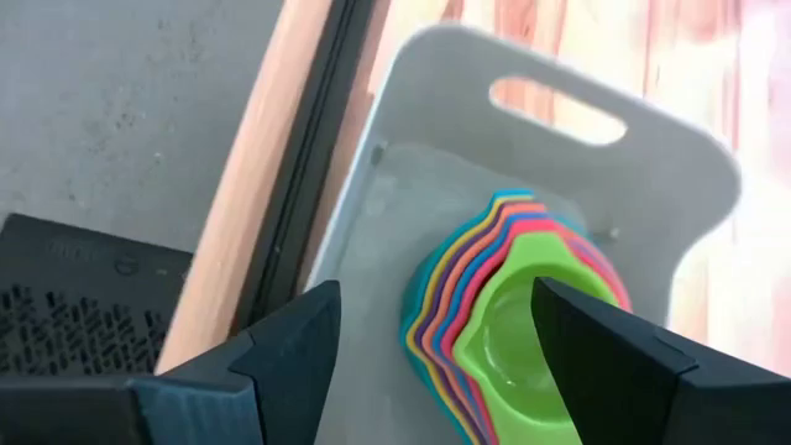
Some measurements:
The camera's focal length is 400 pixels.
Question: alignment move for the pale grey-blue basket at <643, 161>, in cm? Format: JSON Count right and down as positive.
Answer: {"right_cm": 9.4, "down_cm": -2.4}

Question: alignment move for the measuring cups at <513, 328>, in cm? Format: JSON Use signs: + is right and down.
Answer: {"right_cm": 2.8, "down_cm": 2.2}

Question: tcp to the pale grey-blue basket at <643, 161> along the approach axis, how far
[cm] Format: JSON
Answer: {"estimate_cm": 7.2}

